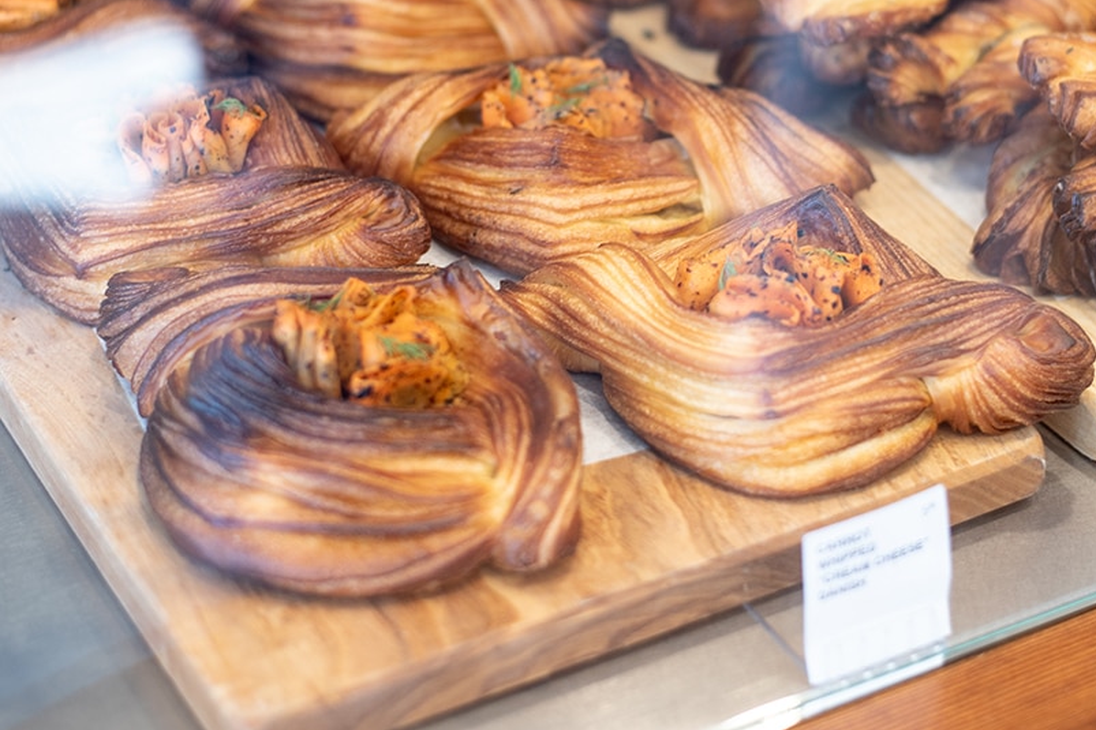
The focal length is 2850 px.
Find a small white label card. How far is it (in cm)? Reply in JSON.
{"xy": [876, 586], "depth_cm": 66.2}
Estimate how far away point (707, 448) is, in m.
0.668
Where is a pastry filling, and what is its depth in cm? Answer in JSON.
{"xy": [777, 280], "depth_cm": 69.0}
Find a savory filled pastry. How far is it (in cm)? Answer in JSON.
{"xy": [801, 345], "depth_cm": 67.8}
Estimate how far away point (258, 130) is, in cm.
74.2
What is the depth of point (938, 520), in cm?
67.2
